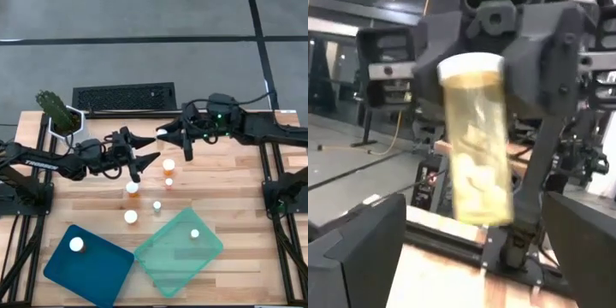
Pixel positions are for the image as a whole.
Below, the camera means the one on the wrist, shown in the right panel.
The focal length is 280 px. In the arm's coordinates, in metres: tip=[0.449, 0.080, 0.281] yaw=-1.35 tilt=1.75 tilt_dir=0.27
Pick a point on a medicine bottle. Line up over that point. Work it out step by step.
Medicine bottle: at (476, 138)
Where the gripper would land: (473, 205)
Offset right in the picture ≈ -0.005 m
Offset up in the picture ≈ -0.002 m
Picture right, in the arm's axes = (cos(yaw), sin(yaw)) = (cos(-1.35), sin(-1.35)) = (0.219, -0.976)
Picture up, in the arm's axes = (-sin(yaw), cos(yaw)) = (0.976, 0.219)
Move = offset right × picture right + offset up × picture up = -0.005 × (0.219, -0.976) + (-0.002) × (0.976, 0.219) = (-0.003, 0.004) m
New position = tip + move = (0.449, 0.080) + (-0.003, 0.004) = (0.446, 0.084) m
Length of the move = √((-0.003)² + 0.004²) = 0.005 m
Lined up to begin with (within 0.02 m)? 0.005 < 0.02, so yes
